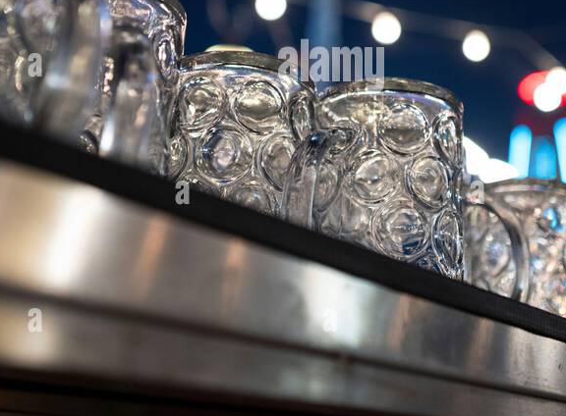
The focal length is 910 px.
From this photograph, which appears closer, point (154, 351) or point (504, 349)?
point (154, 351)

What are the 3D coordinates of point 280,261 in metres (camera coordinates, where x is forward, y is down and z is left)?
(0.39, 0.02, 0.00)

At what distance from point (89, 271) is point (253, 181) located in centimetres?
42

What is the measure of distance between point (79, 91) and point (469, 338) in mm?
278

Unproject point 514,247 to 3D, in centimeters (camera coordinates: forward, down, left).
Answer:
(91, 4, -23)

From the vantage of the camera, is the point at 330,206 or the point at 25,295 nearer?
the point at 25,295

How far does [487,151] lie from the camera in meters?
7.09

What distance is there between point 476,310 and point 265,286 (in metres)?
0.20

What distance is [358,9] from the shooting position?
5230 mm

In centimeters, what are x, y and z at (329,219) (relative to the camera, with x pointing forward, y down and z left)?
(76, 1, -4)

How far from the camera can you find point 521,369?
0.60 m

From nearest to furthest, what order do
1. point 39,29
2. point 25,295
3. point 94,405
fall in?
point 25,295, point 39,29, point 94,405

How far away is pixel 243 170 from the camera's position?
0.73m

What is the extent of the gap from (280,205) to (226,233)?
365 mm

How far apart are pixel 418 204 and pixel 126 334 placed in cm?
46

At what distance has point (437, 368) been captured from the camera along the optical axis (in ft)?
1.64

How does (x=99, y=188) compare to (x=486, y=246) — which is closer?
(x=99, y=188)

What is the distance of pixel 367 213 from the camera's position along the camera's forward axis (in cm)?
76

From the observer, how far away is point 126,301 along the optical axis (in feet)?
1.07

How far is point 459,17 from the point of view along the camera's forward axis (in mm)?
5474

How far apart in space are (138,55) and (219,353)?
0.16 meters

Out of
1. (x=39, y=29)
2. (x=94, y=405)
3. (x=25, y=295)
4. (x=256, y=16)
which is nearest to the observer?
(x=25, y=295)

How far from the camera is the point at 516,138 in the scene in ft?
22.1
